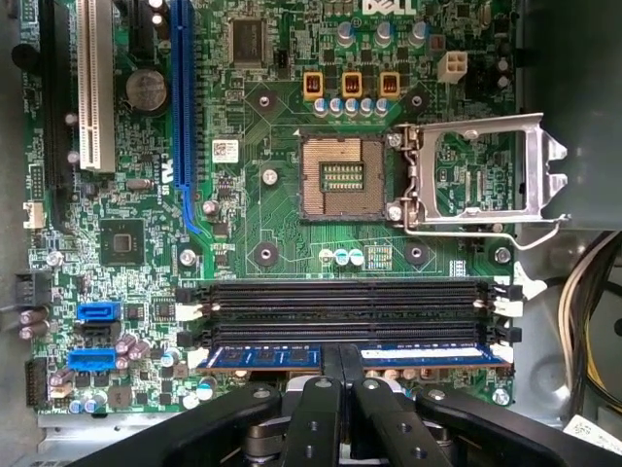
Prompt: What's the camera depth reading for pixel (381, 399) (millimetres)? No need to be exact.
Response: 108 mm, roughly.

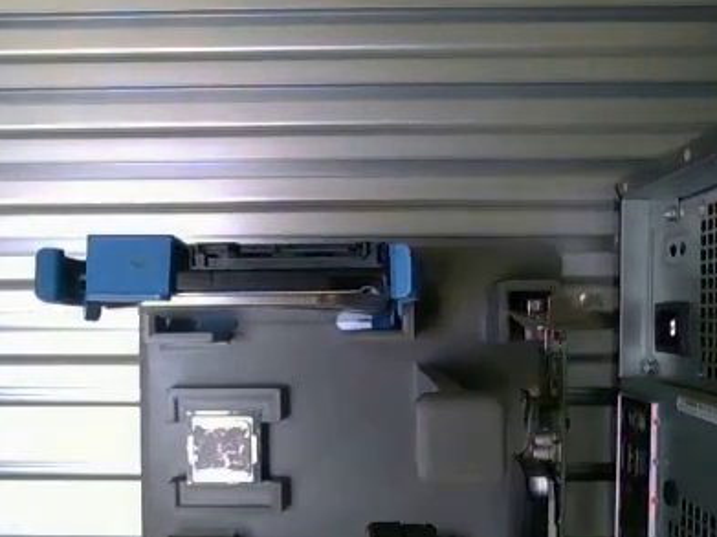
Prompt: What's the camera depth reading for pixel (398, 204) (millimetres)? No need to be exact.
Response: 381 mm, roughly.

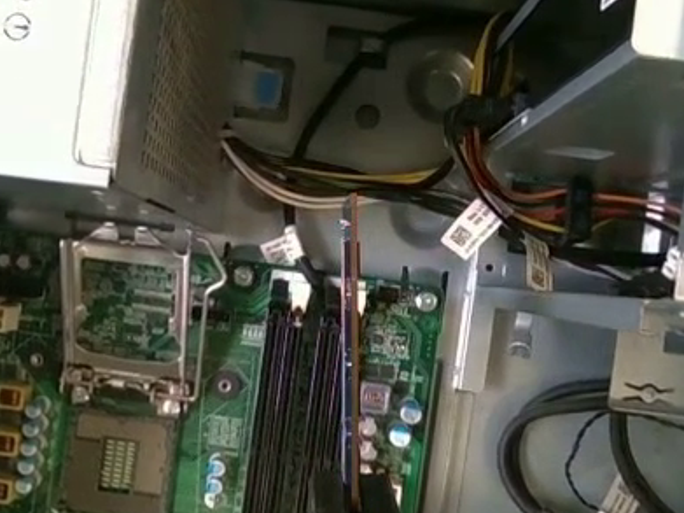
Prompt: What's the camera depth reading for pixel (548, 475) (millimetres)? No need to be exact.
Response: 289 mm, roughly.

